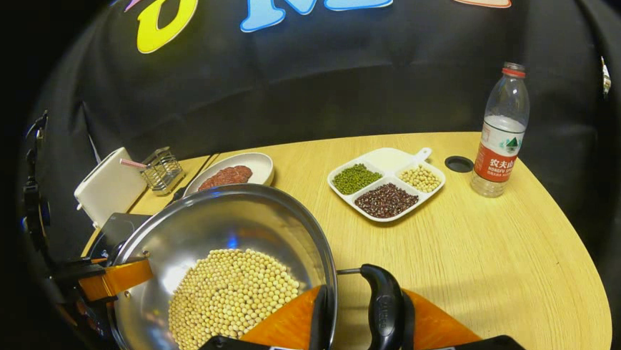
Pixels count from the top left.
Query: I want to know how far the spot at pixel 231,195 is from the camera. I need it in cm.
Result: 24.8cm
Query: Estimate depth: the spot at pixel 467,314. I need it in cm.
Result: 14.6cm
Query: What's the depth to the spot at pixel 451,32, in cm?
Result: 34.2cm
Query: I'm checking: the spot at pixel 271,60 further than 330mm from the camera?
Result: yep
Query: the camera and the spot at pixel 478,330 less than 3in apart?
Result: nope
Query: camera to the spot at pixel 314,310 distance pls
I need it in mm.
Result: 100mm
